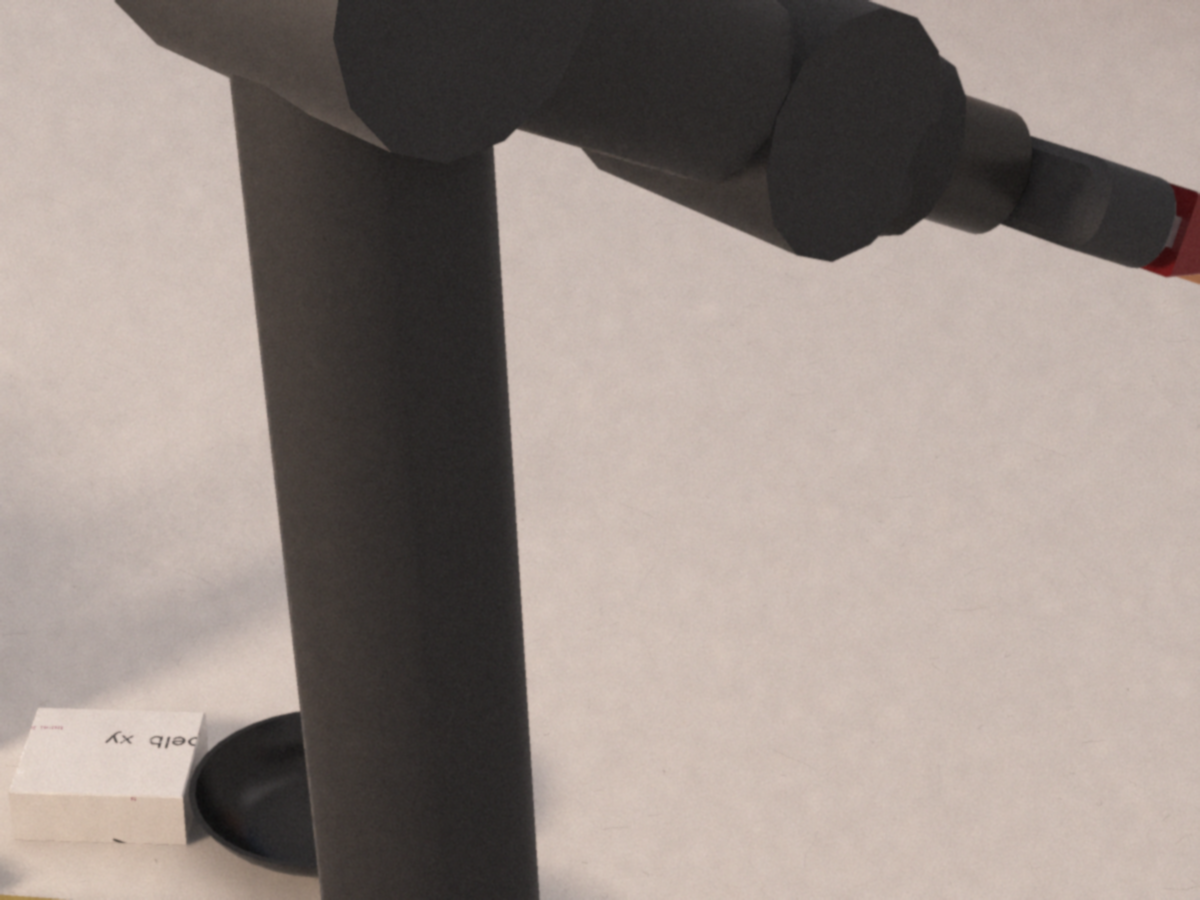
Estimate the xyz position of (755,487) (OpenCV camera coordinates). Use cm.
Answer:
(8.8, 2.1, 169.3)

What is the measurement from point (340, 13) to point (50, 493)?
0.970 metres

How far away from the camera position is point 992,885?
1.379m

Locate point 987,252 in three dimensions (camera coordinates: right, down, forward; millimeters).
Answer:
(253, -129, 1961)

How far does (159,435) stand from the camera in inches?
68.42

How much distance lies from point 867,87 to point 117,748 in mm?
558

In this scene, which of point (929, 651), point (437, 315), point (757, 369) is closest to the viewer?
point (437, 315)

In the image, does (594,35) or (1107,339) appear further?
(1107,339)

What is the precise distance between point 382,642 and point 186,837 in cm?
53.8

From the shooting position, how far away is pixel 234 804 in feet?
4.631

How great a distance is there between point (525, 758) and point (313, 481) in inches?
5.31

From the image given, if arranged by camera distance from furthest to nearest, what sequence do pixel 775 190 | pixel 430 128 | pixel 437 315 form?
1. pixel 775 190
2. pixel 437 315
3. pixel 430 128

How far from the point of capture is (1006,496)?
168.7cm

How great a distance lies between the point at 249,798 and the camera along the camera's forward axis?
142.0 cm

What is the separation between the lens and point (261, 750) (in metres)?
1.437

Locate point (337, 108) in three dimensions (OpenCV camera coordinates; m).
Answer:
(-0.068, -0.088, 0.772)

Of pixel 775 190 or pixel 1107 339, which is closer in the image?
pixel 775 190

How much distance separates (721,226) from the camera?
1991mm

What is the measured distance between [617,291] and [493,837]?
991 mm

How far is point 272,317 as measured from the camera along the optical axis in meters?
0.848

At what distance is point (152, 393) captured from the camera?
178.2 centimetres

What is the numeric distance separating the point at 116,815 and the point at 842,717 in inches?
14.26

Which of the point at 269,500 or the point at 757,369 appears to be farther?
the point at 757,369
